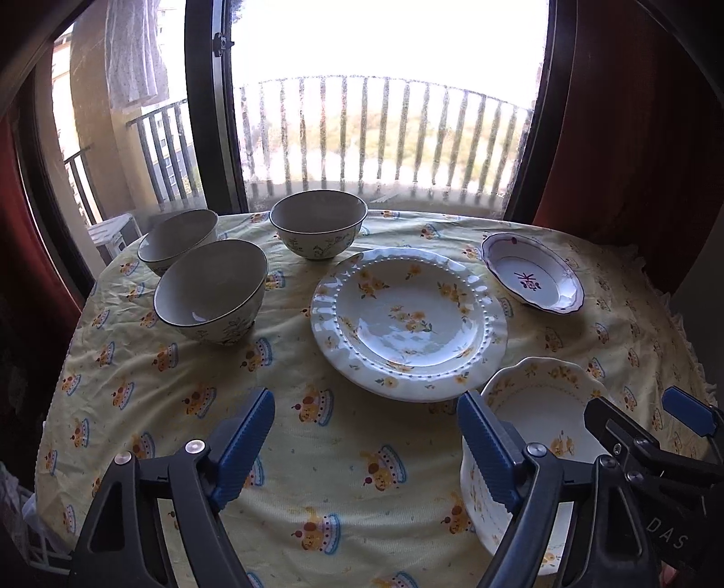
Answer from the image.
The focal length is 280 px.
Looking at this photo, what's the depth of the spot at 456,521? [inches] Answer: 6.8 in.
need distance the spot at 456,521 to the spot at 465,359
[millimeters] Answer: 149 mm.
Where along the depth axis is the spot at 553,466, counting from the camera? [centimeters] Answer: 6.1 cm.
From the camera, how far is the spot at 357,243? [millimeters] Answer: 406 mm.
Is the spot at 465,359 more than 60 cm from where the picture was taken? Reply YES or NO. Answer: NO.
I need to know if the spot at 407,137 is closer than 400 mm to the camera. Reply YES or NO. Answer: NO.
